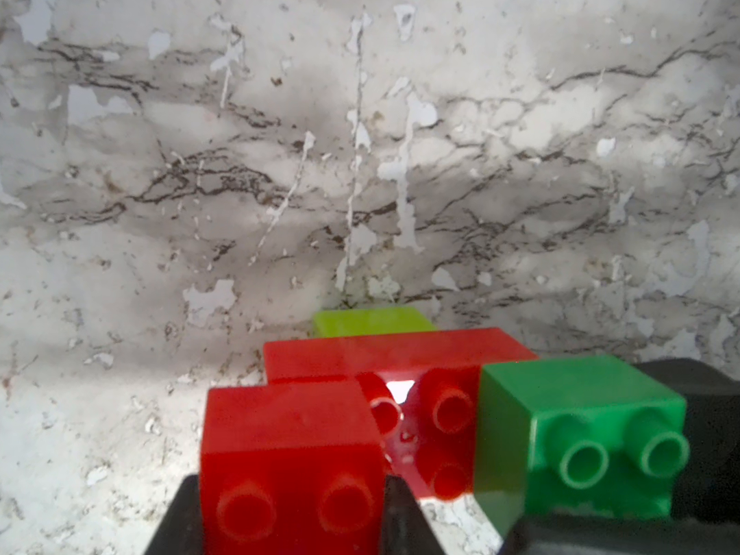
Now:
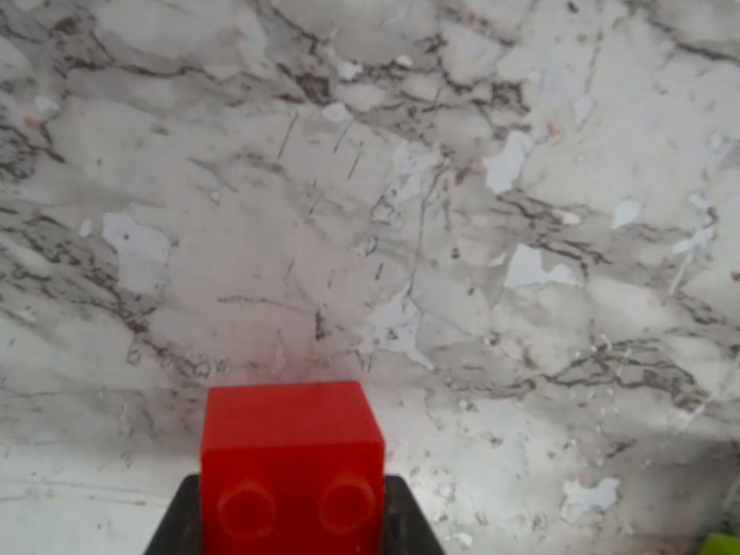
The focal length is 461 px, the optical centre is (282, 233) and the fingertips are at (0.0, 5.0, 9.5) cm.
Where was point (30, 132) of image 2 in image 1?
out of view
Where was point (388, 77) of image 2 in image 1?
out of view
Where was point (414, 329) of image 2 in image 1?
out of view
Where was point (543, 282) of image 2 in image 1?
[103, 115]
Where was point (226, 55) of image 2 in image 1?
out of view
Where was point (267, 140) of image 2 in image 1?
out of view
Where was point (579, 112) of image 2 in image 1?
out of view
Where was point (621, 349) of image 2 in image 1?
[194, 162]
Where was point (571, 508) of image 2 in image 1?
[196, 313]
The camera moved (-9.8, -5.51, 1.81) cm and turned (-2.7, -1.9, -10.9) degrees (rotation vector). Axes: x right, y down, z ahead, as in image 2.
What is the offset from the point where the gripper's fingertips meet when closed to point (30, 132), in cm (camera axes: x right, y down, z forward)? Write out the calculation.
Same point in image 1: out of view, so can't triangulate
Depth ≈ 9.4 cm
Right of the camera ≈ -5.1 cm
Down from the camera ≈ -1.9 cm
Offset = (right, down, depth) - fingertips = (-5.1, -1.9, 9.4) - (0.0, 5.0, 9.5) = (-5.1, -6.9, -0.1) cm
Is that point where the fingertips would close? no
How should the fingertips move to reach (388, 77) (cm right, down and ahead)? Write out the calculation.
Same point in image 1: out of view, so can't triangulate
Depth ≈ 9.7 cm
Right of the camera ≈ 2.2 cm
Down from the camera ≈ -3.1 cm
Offset = (right, down, depth) - fingertips = (2.2, -3.1, 9.7) - (0.0, 5.0, 9.5) = (2.2, -8.1, 0.2) cm
Is that point where the fingertips would close? no
